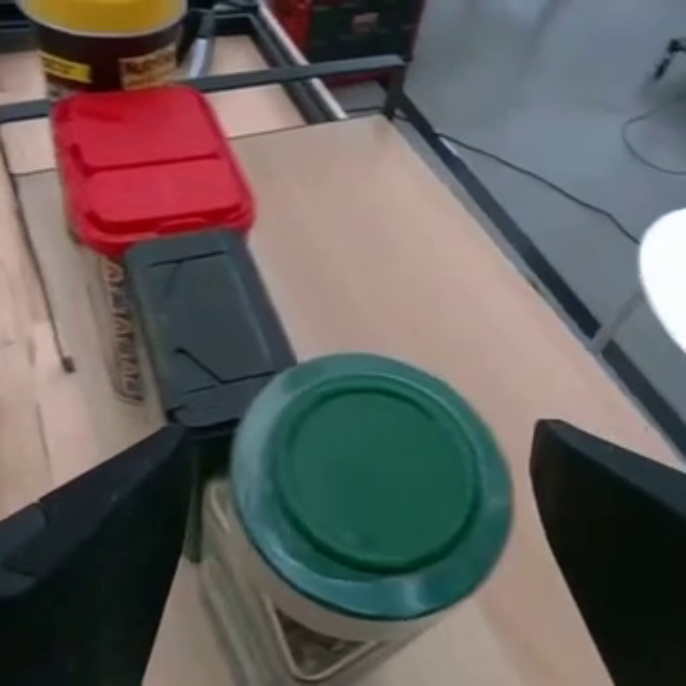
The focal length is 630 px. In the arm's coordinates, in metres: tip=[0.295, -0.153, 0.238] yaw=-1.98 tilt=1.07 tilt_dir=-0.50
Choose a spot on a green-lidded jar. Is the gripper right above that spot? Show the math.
Green-lidded jar: pixel (366, 481)
Where the gripper would land: (369, 451)
Gap right in the image ≈ -0.003 m
Gap up in the image ≈ -0.011 m
Image right, in the arm's axes = (cos(yaw), sin(yaw)) = (cos(-1.98), sin(-1.98)) = (-0.398, -0.917)
Image up, in the arm's axes = (-sin(yaw), cos(yaw)) = (0.917, -0.398)
Move = gap right · image right + gap up · image up = -0.003 · (-0.398, -0.917) + (-0.011) · (0.917, -0.398) = (-0.009, 0.007) m
Goal = tip + move = (0.295, -0.153) + (-0.009, 0.007) = (0.286, -0.146) m
Length of the move = √((-0.009)² + 0.007²) = 0.011 m
Lined up (within 0.02 m)? 0.011 < 0.02, so yes
